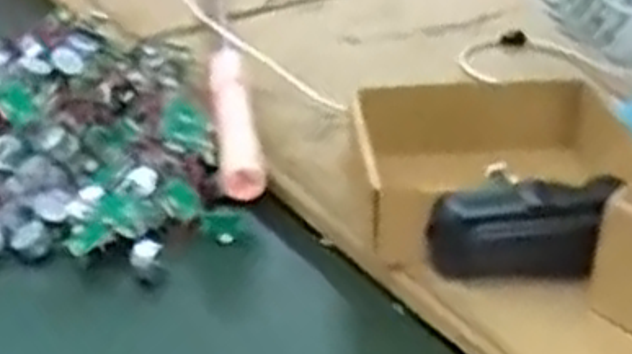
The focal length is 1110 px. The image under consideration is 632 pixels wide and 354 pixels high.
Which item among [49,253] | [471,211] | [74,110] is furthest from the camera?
[74,110]

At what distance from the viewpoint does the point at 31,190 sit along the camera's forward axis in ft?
2.310

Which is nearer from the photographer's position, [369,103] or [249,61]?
[369,103]

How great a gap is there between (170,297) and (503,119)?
0.815 feet

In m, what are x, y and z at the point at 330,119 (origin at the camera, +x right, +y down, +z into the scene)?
(0.010, -0.040, 0.780)

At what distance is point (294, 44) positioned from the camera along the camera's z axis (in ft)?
3.032

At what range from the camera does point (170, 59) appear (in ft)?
2.757

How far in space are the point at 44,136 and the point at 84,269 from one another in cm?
9.6

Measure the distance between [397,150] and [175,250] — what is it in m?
0.160

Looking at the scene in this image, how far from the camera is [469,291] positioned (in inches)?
25.23

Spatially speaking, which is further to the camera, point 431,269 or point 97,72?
point 97,72

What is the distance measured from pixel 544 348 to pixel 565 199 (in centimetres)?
8.2

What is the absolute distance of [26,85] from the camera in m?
0.758

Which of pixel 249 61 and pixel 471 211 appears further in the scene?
pixel 249 61

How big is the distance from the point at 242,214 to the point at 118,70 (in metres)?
0.158

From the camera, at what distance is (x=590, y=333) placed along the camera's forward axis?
2.021ft

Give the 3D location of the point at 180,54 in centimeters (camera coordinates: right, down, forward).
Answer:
(-10.2, -9.3, 83.5)

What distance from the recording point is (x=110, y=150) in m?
0.778

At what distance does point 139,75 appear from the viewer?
2.684 ft

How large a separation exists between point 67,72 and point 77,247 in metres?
0.155

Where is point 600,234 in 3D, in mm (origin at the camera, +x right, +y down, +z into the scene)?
(148, 30, 598)

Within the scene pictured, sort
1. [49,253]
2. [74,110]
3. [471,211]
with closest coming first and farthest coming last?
1. [471,211]
2. [49,253]
3. [74,110]

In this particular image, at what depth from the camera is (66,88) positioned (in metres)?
0.756
